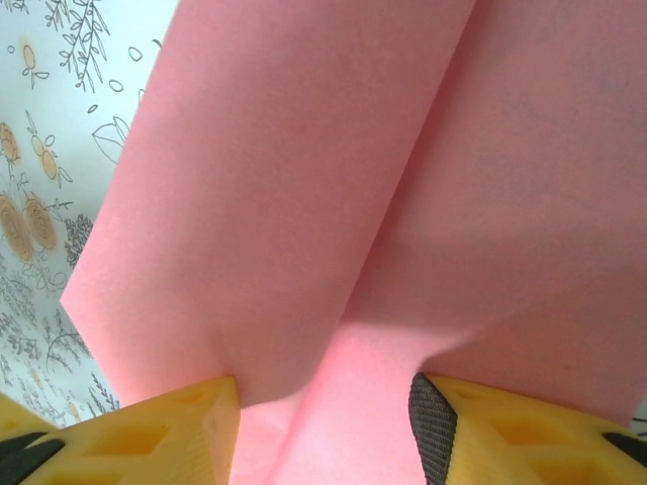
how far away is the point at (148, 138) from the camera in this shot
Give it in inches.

3.5 in

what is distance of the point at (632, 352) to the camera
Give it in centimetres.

6.5 cm

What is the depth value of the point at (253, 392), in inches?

4.1 in

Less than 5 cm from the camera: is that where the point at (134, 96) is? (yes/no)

No

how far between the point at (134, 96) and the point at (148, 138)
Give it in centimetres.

4.0 cm

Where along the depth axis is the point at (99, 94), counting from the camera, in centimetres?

13.0 cm

